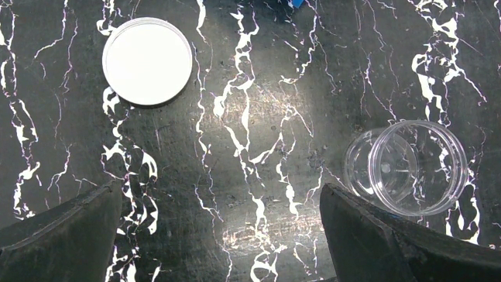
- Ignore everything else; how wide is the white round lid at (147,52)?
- About 8.6 cm, judging by the image.
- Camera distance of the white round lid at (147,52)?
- Maybe 32.7 cm.
